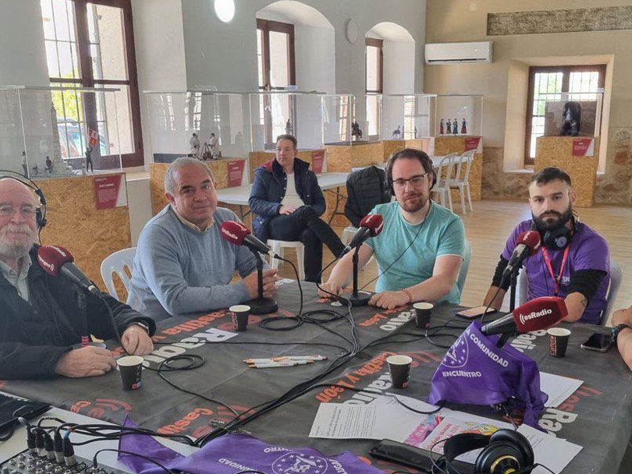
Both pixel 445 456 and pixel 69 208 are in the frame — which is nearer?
pixel 445 456

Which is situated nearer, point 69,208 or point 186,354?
point 186,354

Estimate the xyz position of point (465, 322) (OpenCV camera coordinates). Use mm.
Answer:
(507, 290, 2243)

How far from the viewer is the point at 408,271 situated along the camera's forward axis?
286cm

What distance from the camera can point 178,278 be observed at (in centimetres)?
251

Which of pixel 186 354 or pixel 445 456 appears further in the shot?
pixel 186 354

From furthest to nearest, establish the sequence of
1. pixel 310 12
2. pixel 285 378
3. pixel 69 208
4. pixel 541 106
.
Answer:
pixel 541 106, pixel 310 12, pixel 69 208, pixel 285 378

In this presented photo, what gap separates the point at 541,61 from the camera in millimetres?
10614

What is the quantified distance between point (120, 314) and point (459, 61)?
959 cm

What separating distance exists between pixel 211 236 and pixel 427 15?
30.7 ft

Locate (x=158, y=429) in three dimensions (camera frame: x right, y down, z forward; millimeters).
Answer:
(-352, 433, 1496)

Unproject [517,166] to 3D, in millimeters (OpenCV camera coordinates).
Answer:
(3380, -1179, 11175)

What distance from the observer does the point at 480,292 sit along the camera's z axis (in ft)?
16.7

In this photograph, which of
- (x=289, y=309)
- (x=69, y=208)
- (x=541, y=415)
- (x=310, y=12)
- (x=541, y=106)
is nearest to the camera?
(x=541, y=415)

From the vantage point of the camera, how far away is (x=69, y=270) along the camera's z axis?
182cm

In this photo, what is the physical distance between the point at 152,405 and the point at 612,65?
991 cm

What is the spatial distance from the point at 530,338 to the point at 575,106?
8506 millimetres

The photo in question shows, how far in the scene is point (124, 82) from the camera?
266 inches

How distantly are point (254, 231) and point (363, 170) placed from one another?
1.06 m

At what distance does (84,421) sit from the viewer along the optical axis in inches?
60.0

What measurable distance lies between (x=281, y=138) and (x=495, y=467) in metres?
4.67

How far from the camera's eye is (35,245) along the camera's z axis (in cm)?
218

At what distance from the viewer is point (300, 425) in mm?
1490
